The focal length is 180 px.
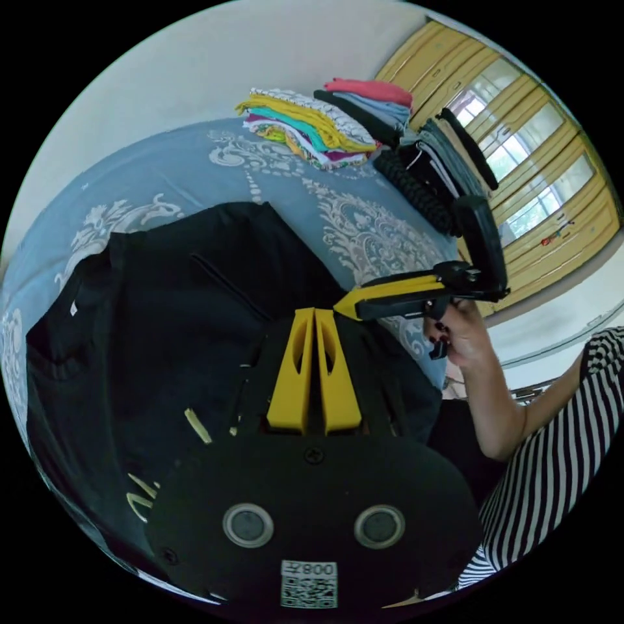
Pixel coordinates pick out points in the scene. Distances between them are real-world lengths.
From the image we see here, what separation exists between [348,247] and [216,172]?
33.8 centimetres

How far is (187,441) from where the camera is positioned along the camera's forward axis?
146mm

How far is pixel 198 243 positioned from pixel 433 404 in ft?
1.577

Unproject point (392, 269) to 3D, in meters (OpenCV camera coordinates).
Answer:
(0.175, -0.108, 0.379)

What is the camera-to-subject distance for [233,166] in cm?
31.3

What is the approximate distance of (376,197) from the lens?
1.615ft

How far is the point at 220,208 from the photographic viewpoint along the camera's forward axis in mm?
247

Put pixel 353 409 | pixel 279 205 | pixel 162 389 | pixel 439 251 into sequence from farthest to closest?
1. pixel 439 251
2. pixel 279 205
3. pixel 162 389
4. pixel 353 409

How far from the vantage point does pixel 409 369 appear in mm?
277

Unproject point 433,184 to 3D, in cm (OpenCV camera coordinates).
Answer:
(48.5, -54.3, 52.6)

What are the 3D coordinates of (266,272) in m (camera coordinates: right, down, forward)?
(-0.069, -0.066, 0.252)

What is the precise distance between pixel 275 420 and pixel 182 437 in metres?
0.185

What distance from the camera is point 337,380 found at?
7.7cm

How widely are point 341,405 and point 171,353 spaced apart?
0.206m

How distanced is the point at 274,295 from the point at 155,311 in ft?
0.528

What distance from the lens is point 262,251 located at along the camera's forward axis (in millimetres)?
259

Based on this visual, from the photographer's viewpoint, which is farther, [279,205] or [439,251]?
[439,251]

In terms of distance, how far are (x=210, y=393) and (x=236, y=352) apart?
0.058 metres

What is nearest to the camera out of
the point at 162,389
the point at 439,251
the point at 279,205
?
the point at 162,389

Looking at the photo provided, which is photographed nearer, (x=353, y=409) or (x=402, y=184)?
(x=353, y=409)

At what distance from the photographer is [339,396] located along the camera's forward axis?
0.071 meters

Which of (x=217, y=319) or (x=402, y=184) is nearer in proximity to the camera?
(x=217, y=319)

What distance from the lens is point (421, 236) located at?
52.3 cm
